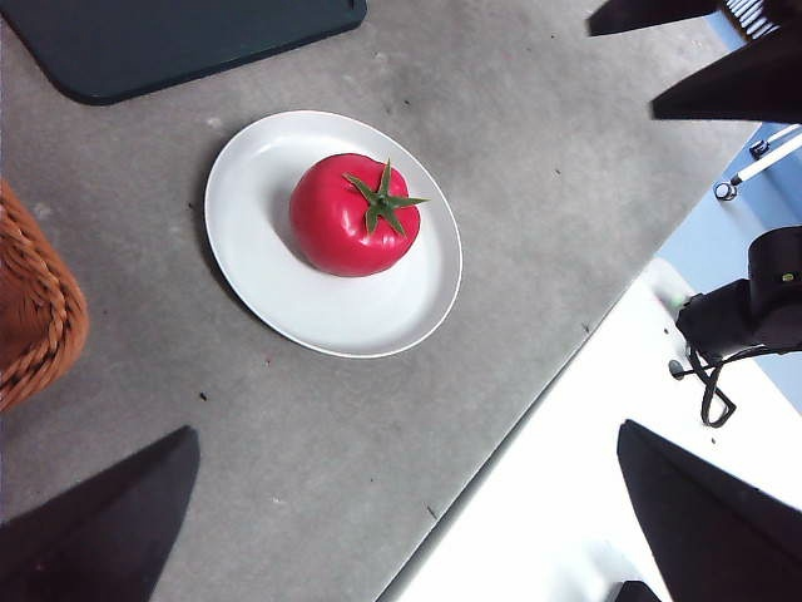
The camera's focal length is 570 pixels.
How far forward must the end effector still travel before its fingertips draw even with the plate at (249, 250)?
249 millimetres.
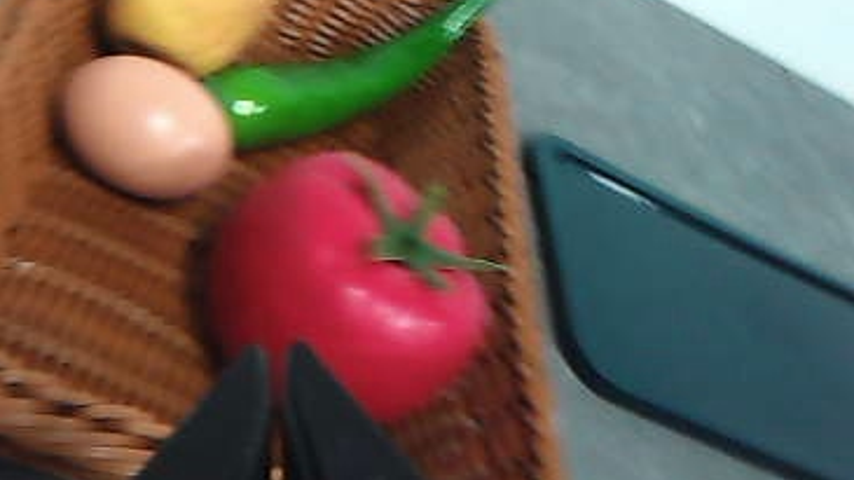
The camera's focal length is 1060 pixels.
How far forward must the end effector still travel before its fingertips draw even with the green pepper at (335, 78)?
294 millimetres.
